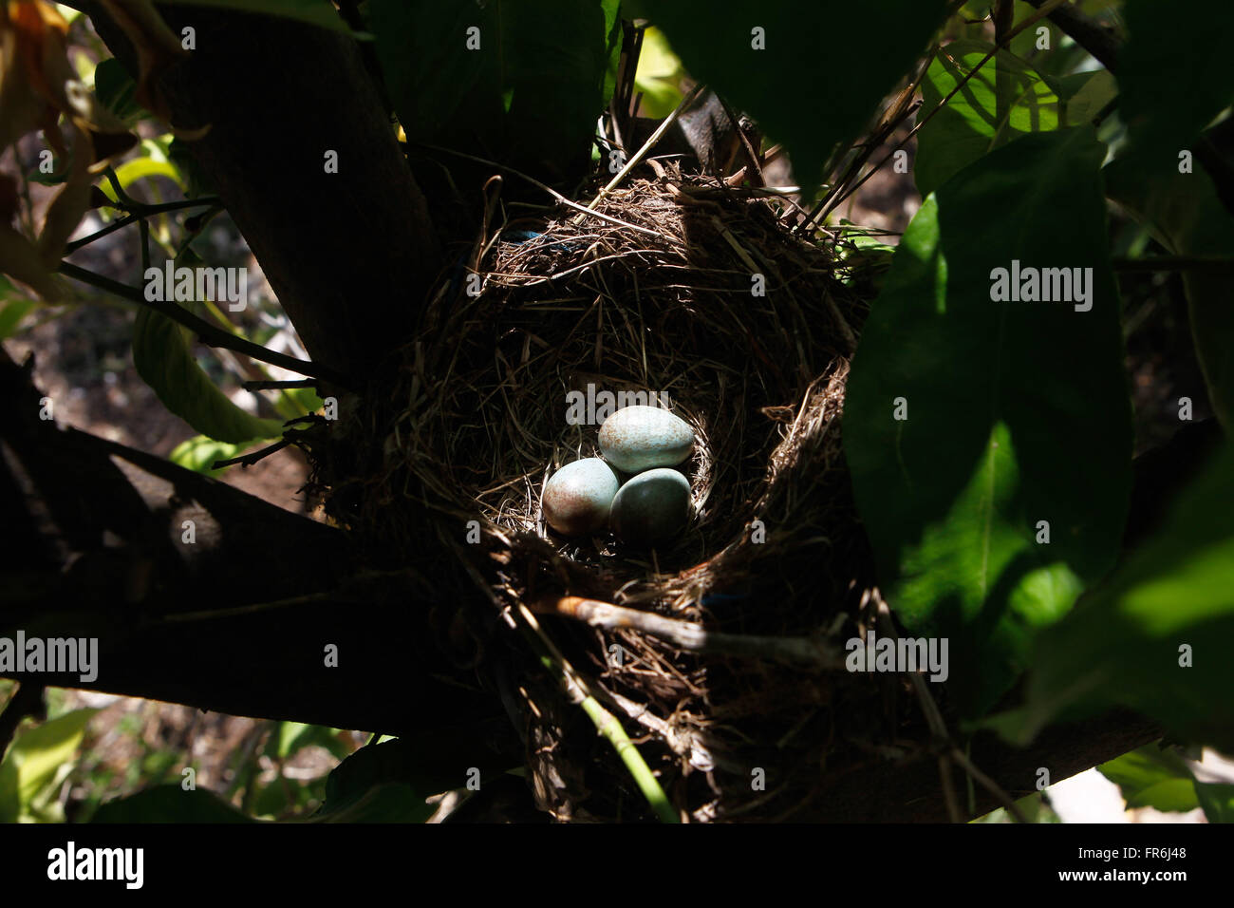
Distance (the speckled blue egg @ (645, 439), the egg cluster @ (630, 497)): 0.024 m
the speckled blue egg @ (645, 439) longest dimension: 0.030 m
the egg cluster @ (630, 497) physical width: 0.041 m
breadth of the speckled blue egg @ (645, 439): 0.021 m
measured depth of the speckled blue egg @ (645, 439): 0.367 m
